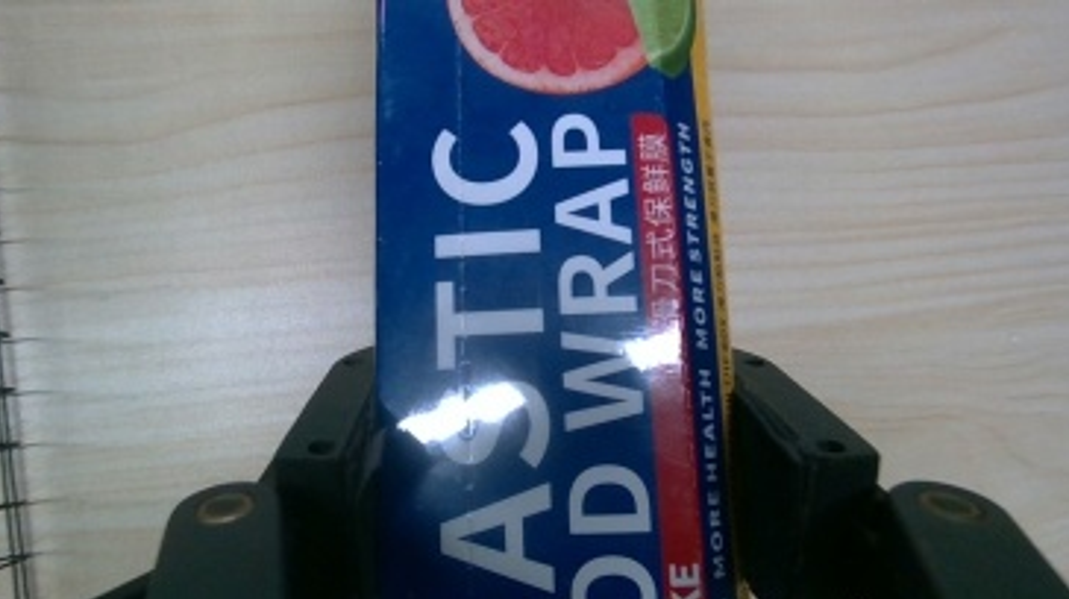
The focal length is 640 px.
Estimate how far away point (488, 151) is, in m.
0.088
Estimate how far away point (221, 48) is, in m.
0.169
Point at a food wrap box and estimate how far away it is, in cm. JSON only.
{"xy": [562, 594], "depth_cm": 7.7}
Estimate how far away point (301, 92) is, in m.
0.171
